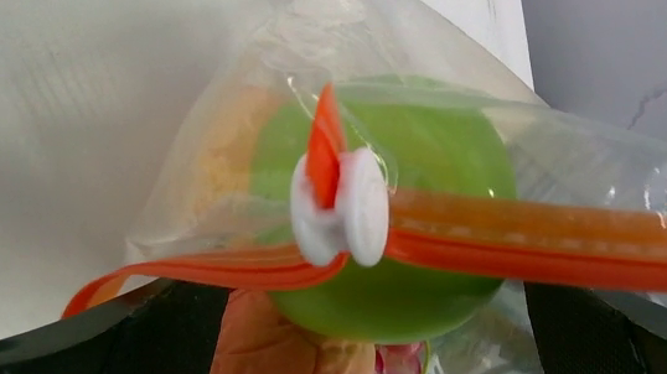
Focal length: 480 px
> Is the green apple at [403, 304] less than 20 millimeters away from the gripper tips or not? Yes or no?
no
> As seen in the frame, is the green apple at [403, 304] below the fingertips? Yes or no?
yes
